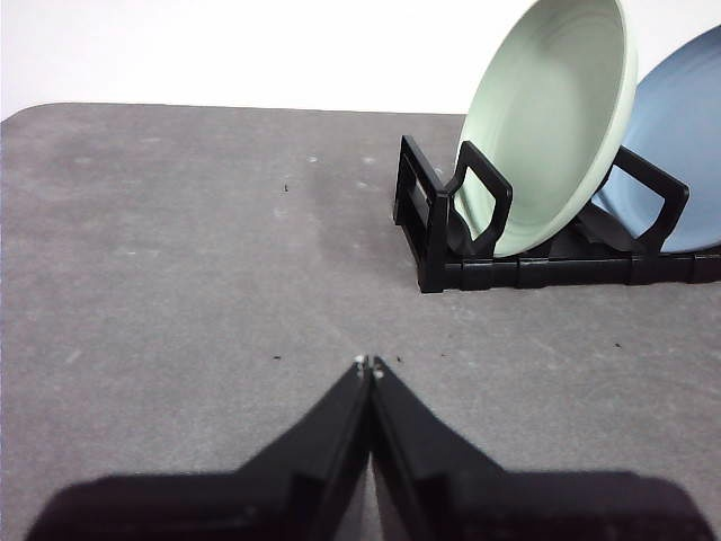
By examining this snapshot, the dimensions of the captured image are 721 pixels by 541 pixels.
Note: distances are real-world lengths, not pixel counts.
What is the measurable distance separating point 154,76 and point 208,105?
0.253 feet

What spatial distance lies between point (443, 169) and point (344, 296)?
27.6cm

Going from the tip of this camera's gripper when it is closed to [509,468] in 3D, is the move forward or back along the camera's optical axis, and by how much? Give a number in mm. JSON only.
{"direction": "forward", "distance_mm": 118}

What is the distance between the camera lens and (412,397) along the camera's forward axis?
0.106 metres

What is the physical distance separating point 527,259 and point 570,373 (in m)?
0.101

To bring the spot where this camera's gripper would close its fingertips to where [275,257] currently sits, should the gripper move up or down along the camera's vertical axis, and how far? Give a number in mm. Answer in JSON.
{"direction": "up", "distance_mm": 38}

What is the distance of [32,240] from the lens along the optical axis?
39.5 cm

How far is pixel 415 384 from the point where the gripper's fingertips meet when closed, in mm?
168

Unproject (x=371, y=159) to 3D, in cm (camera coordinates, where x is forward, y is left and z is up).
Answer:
(59.2, -0.2, 13.0)

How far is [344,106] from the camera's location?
76.0cm

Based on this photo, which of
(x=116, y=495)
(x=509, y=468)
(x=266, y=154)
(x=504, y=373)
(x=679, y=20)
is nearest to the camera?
(x=116, y=495)

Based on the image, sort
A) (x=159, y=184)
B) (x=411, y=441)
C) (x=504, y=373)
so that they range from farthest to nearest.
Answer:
(x=159, y=184) → (x=504, y=373) → (x=411, y=441)

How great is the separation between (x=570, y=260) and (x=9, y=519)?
368 mm

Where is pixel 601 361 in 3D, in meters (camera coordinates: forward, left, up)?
(0.321, -0.145, -0.056)

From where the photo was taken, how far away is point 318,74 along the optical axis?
0.732m

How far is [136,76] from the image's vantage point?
0.700 meters

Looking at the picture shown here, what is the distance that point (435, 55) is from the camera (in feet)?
2.428

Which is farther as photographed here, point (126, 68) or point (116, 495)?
point (126, 68)

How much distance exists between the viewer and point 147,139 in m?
0.598

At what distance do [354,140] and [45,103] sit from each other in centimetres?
42.7

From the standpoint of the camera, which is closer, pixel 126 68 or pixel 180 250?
pixel 180 250

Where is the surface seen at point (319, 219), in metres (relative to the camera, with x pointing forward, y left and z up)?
(0.458, 0.045, 0.047)

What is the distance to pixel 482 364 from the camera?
312 millimetres

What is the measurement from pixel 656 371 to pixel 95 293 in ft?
1.192

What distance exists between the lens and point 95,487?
5.6 cm

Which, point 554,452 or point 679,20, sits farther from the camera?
point 679,20

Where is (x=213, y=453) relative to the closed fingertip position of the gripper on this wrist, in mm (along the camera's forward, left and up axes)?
(114, 75, -61)
